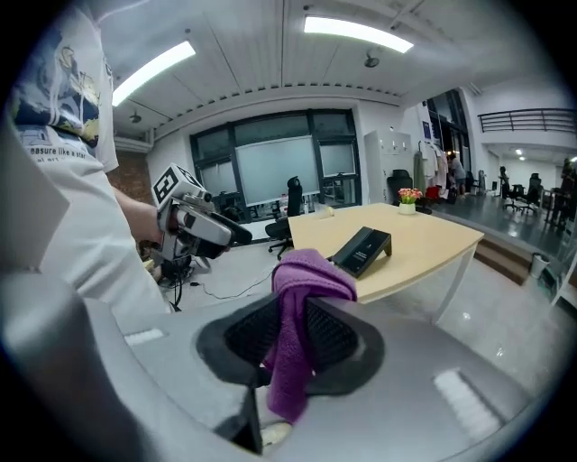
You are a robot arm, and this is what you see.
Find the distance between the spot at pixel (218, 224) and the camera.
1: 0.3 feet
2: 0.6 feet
2
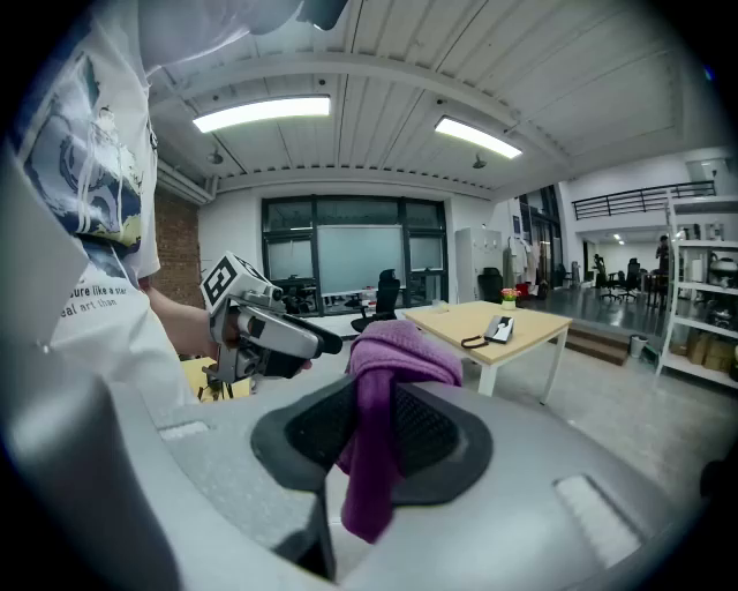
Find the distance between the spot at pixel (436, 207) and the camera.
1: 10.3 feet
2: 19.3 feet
1
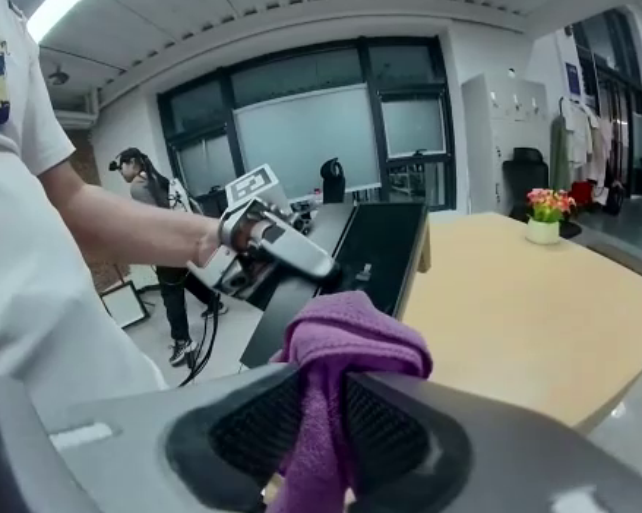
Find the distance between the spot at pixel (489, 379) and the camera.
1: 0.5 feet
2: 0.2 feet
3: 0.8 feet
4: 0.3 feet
3
